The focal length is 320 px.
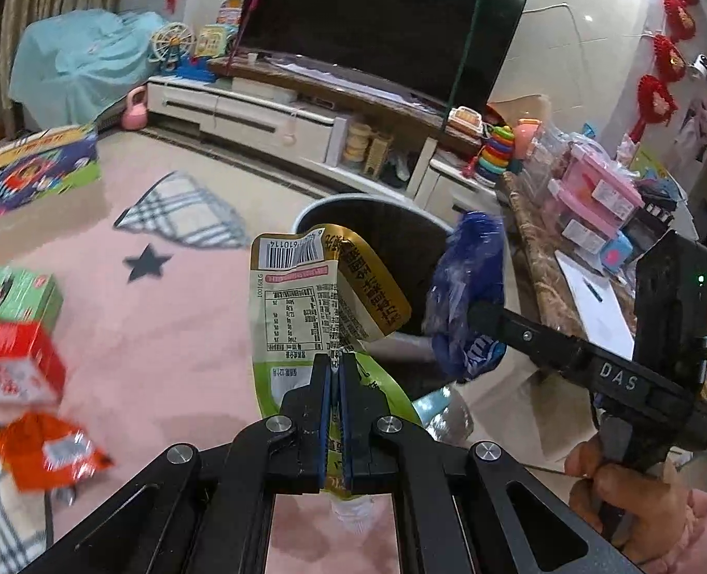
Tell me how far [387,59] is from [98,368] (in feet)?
4.552

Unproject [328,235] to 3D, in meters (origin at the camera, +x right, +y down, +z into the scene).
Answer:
(-0.010, -0.022, 0.133)

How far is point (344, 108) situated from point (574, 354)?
1352mm

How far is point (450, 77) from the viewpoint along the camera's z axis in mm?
1036

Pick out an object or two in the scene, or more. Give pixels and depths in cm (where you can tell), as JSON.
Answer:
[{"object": "pink tablecloth", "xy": [180, 325], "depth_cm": 21.0}, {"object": "blue wrapper", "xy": [466, 299], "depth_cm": 17.7}, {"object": "bin", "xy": [326, 206], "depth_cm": 32.6}, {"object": "orange wrapper", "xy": [51, 455]}, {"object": "green box", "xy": [17, 296]}, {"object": "cluttered marble counter", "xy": [543, 263], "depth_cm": 50.3}]

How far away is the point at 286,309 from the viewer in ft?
0.424

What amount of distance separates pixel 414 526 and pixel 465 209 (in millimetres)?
1241

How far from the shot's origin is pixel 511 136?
3.218 feet

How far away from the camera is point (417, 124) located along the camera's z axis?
109.2 cm

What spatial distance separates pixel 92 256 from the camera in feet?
0.718

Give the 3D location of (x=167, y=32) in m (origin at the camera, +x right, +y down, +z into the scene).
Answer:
(-0.971, -1.382, 1.094)

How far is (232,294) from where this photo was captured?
0.798 feet

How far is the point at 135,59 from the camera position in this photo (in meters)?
1.071

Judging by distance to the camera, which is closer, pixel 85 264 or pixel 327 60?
pixel 85 264

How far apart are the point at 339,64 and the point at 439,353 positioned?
1389 mm

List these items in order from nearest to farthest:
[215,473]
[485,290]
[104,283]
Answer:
1. [215,473]
2. [485,290]
3. [104,283]

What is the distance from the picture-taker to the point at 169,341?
0.199 m

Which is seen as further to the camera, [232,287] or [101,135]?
[101,135]
